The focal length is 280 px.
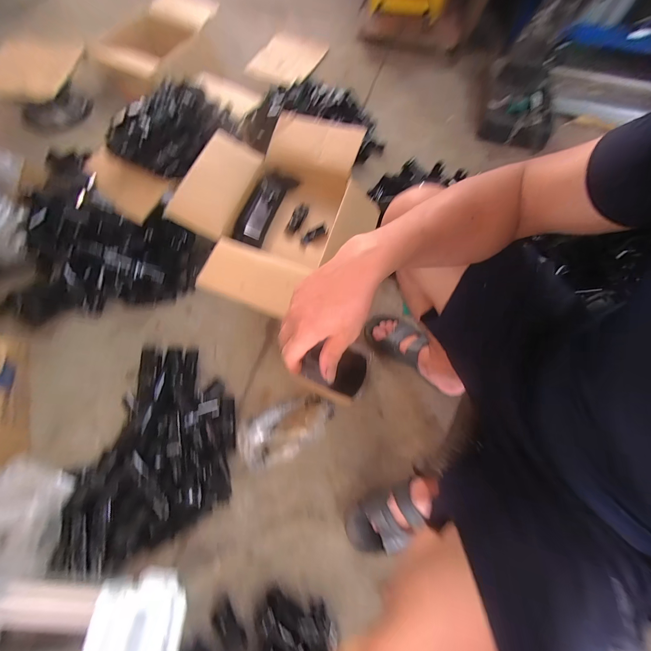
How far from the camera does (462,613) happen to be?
0.900 feet

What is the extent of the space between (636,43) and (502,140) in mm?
944

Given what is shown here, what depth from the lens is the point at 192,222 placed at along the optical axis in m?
0.696

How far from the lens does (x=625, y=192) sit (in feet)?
0.842

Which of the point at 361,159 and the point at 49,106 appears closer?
the point at 361,159

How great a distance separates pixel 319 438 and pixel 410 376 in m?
0.279

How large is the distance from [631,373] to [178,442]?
73.0 cm

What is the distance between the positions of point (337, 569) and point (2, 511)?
66.9 cm

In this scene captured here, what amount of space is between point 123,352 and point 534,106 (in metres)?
1.612

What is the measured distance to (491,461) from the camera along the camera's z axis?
47.2cm

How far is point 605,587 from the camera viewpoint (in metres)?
0.313

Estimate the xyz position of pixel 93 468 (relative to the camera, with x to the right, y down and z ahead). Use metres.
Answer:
(-0.531, 0.327, 0.636)

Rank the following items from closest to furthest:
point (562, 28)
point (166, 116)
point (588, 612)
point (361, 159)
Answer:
1. point (588, 612)
2. point (166, 116)
3. point (361, 159)
4. point (562, 28)

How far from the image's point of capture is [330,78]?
125.0 cm

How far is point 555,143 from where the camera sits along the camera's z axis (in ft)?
3.842

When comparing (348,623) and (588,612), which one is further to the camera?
(348,623)

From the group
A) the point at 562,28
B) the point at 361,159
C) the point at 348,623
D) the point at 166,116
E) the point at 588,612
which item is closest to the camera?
the point at 588,612

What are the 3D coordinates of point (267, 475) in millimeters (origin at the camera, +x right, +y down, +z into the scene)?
(-132, 341, 631)

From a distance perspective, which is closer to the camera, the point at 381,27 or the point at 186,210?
the point at 186,210

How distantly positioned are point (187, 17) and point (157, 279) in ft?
4.544

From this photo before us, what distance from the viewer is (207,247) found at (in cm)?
80.3

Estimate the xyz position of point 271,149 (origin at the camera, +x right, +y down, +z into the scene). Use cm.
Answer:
(-15.3, -49.6, 78.2)

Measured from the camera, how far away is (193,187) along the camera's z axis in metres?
0.690
